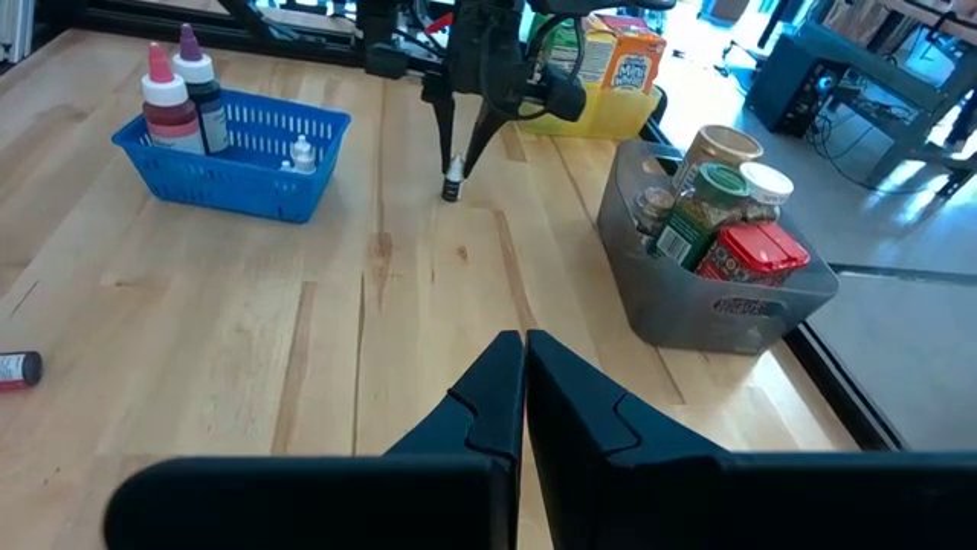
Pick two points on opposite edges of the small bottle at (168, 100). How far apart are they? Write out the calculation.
Physical size ≈ 3.2 cm
Opposite edges: (142, 107), (186, 96)
Apparent size = √((186 - 142)² + (107 - 96)²) = 45 px
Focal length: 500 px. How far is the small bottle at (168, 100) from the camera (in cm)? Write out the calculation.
Depth = focal length · physical size / apparent size = 500 · 3.2 / 45 = 35.6 cm
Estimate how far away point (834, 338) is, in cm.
179.7
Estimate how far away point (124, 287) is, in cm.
33.8
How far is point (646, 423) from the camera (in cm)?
6.5
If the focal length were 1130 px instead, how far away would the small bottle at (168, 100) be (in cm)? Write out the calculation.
Depth = focal length · physical size / apparent size = 1130 · 3.2 / 45 = 80.4 cm
